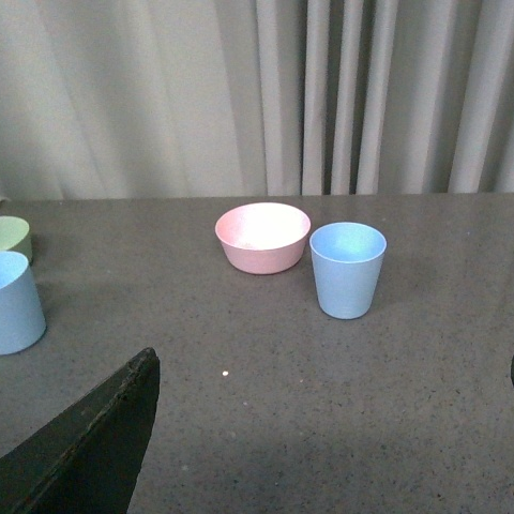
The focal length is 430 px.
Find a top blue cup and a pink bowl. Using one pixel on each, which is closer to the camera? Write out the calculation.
Top blue cup: pixel (347, 251), depth ≈ 46.8 cm
Pink bowl: pixel (261, 236), depth ≈ 59.4 cm
Compare the depths: 46.8 < 59.4
Closer: top blue cup
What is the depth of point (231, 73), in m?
0.619
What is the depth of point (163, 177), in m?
0.727
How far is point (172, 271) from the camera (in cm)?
53.9
